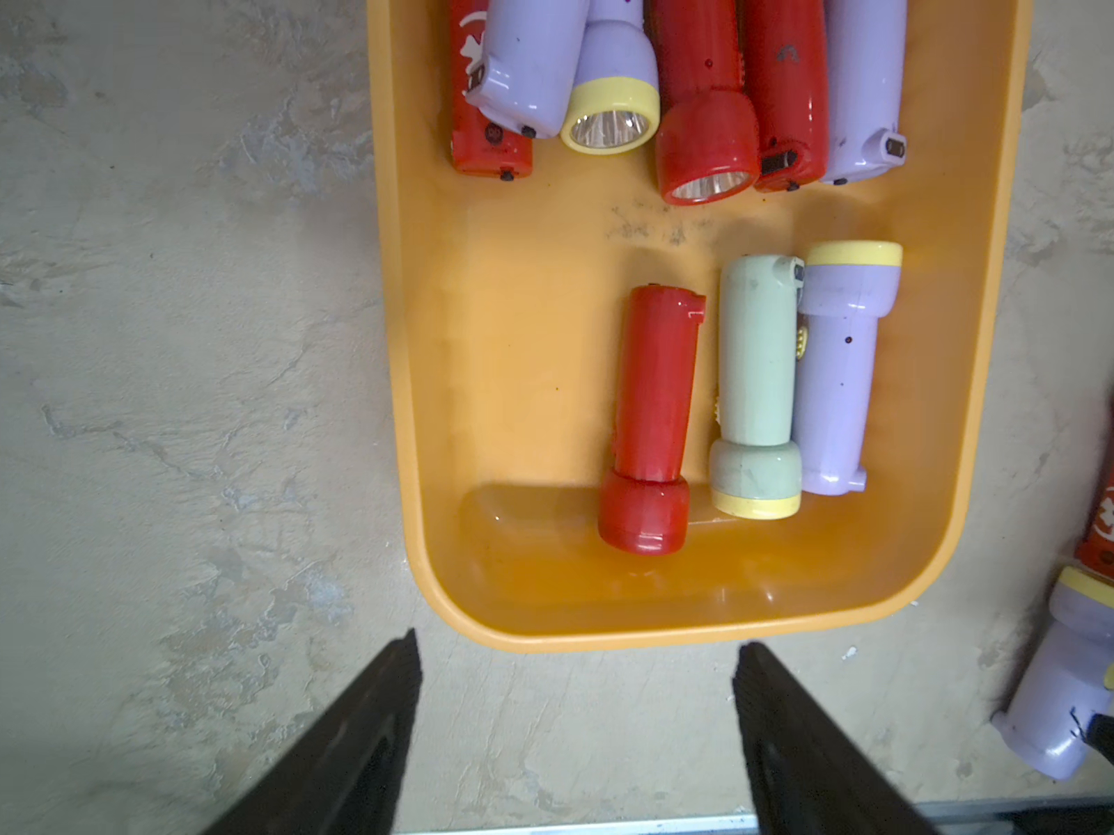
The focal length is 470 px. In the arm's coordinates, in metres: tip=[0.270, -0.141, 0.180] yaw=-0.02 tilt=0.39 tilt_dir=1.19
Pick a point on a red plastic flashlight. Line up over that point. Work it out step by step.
Red plastic flashlight: pixel (800, 71)
Going straight down, the gripper lands at: (540, 473)
Gap right in the picture ≈ 0.113 m
Gap up in the picture ≈ 0.175 m
Picture right, in the arm's axes = (cos(yaw), sin(yaw)) = (cos(-0.02), sin(-0.02)) = (1.000, -0.020)
Picture up, in the arm's axes = (-sin(yaw), cos(yaw)) = (0.020, 1.000)
Move = gap right · picture right + gap up · picture up = 0.113 · (1.000, -0.020) + 0.175 · (0.020, 1.000) = (0.117, 0.173) m
Goal = tip + move = (0.270, -0.141) + (0.117, 0.173) = (0.387, 0.032) m
Distance to move = √(0.117² + 0.173²) = 0.209 m
Lined up to begin with (within 0.02 m)? 0.209 ≥ 0.02, so no
